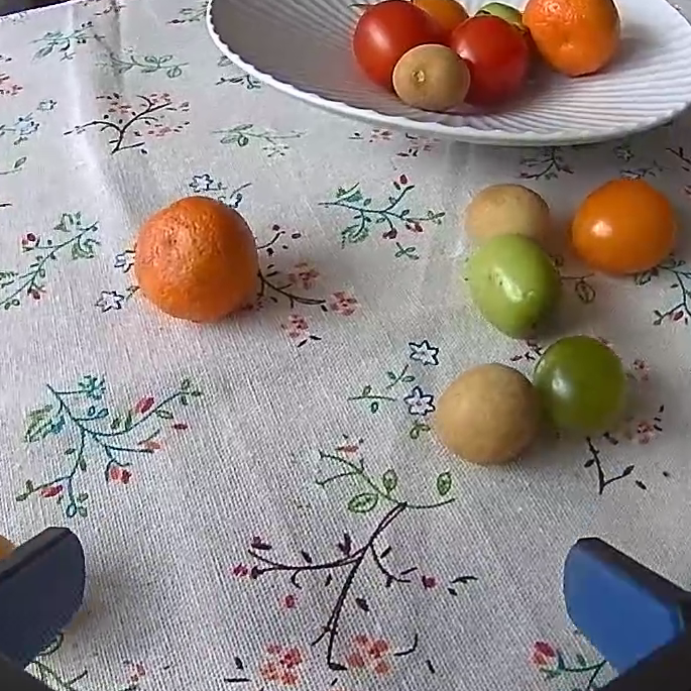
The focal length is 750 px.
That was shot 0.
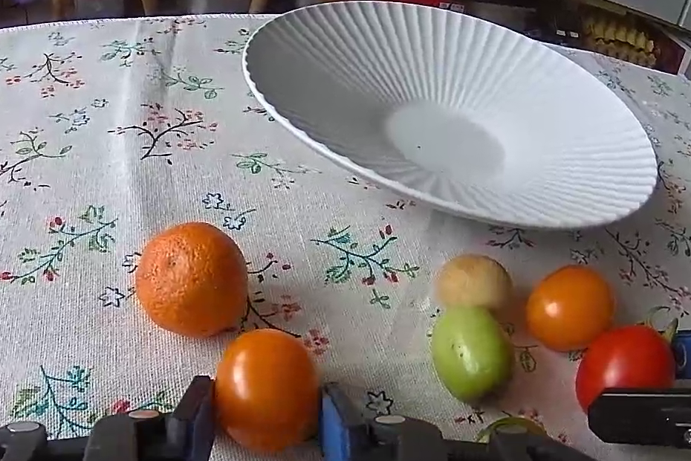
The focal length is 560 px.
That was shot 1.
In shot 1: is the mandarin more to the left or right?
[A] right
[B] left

[B]

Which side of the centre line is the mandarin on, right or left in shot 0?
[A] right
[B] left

[B]

